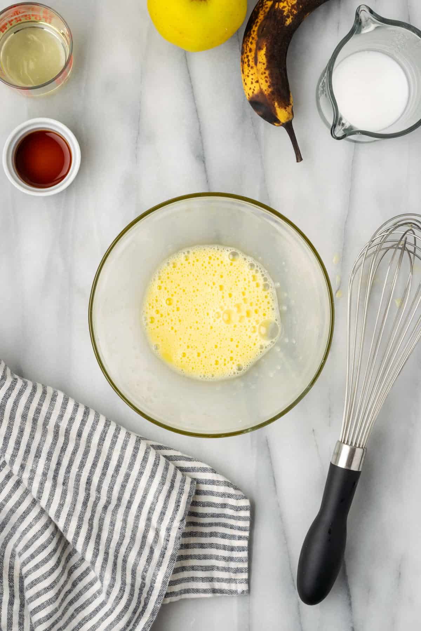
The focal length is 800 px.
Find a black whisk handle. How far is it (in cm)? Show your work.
Pixel: (327, 536)
Edge pixels: (308, 603), (346, 469)
Span in the image = √((346 - 308)² + (603 - 469)²) = 139 px
Physical span ≈ 9.9 cm
Depth = focal length · physical span / span in the image = 800 · 9.9 / 139 = 57.0 cm
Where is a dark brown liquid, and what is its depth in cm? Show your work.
Pixel: (43, 159)
Edge pixels: (35, 187), (50, 131)
Span in the image = √((50 - 35)² + (187 - 131)²) = 58 px
Physical span ≈ 4.3 cm
Depth = focal length · physical span / span in the image = 800 · 4.3 / 58 = 59.3 cm
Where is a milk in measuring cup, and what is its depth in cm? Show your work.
Pixel: (370, 90)
Edge pixels: (354, 52), (387, 132)
Span in the image = √((387 - 354)² + (132 - 52)²) = 87 px
Physical span ≈ 6.4 cm
Depth = focal length · physical span / span in the image = 800 · 6.4 / 87 = 58.9 cm
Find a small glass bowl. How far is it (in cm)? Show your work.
Pixel: (263, 375)
Edge pixels: (93, 290), (329, 343)
Span in the image = √((329 - 93)² + (343 - 290)²) = 242 px
Physical span ≈ 17.7 cm
Depth = focal length · physical span / span in the image = 800 · 17.7 / 242 = 58.5 cm
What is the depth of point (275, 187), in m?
0.606
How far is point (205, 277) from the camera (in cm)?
59.3
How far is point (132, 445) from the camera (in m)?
0.590
